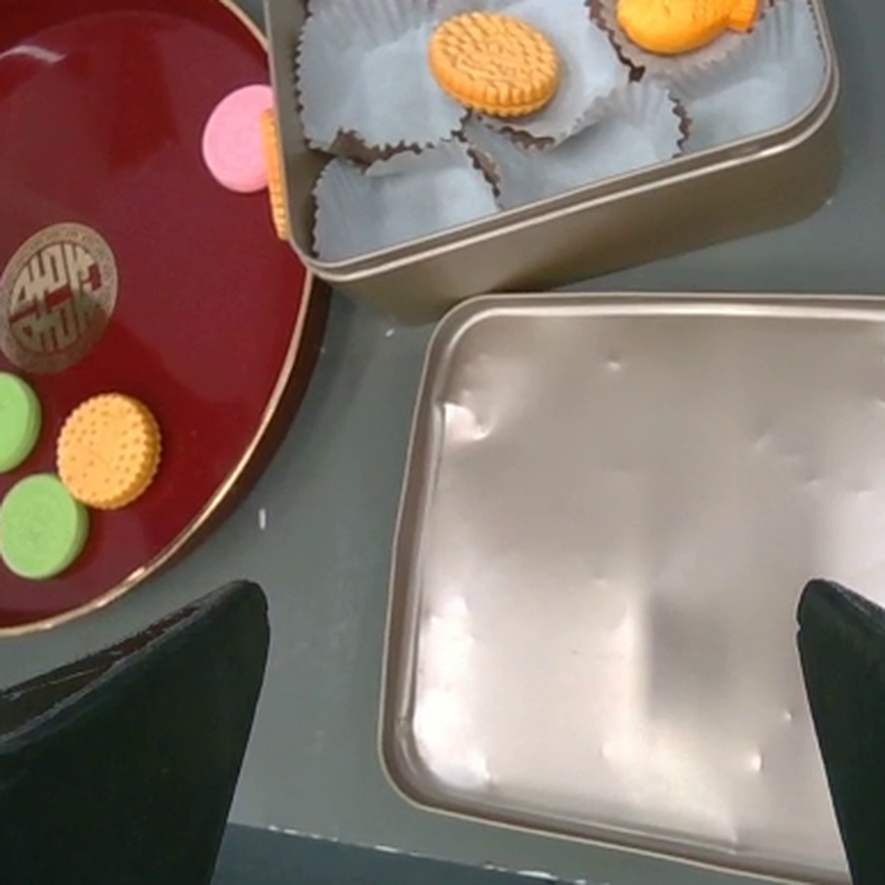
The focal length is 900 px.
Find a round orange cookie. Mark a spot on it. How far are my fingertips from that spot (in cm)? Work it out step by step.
Where the fingertips would meet: at (530, 603), depth: about 14.9 cm
Round orange cookie: at (495, 62), depth: about 32.7 cm
Ahead = object depth - fingertip depth = 32.7 - 14.9 = 17.8 cm
Right of the fingertips: about -1.8 cm
Down from the fingertips: about -17.3 cm
Straight-line distance = sqrt(ahead^2 + right^2 + down^2) = sqrt(17.8^2 + (-1.8)^2 + (-17.3)^2) = 24.9 cm
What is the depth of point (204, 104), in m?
0.393
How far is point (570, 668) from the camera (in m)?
0.312
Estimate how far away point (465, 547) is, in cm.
33.0
